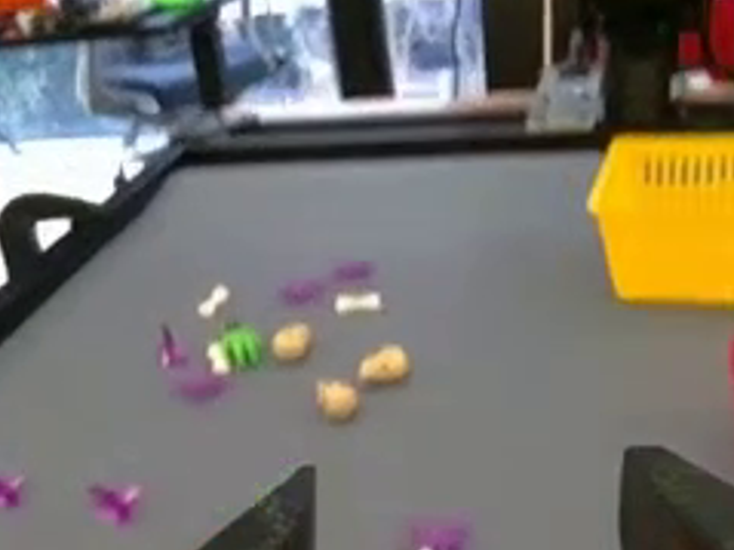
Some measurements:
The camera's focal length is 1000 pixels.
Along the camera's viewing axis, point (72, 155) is 368 centimetres out.
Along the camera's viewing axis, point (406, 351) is 51 centimetres out.
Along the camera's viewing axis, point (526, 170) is 73 centimetres out.
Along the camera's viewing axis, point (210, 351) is 52 centimetres out.
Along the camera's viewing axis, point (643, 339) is 49 centimetres out.
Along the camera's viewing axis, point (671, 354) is 47 centimetres out.
